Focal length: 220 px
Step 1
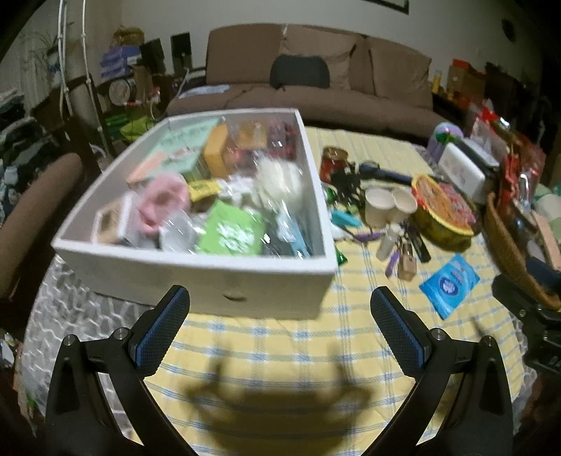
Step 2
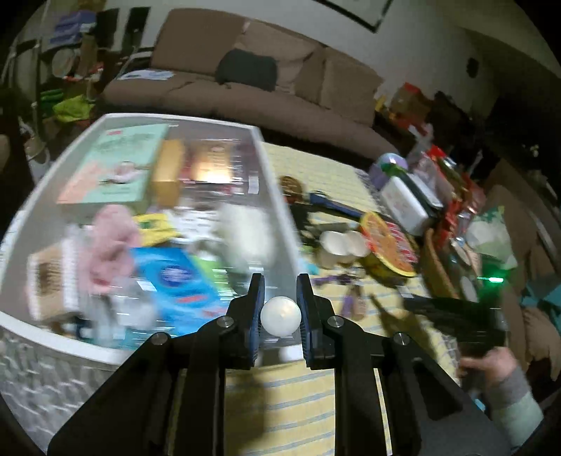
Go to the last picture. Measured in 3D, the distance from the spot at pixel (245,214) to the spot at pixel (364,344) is 19.4 cm.
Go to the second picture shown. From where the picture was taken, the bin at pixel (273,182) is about 28.6 cm away.
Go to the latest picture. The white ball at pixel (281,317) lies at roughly 8.6 cm from the camera.
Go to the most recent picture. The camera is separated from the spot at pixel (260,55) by 106.7 cm.
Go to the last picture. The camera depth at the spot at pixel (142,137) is 28.6 cm.
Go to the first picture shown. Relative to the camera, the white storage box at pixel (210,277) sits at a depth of 16.3 cm.
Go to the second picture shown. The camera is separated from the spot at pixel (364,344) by 6.5 cm.
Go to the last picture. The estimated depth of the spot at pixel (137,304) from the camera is 15.4 cm.
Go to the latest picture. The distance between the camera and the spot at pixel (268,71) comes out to 111.9 cm.
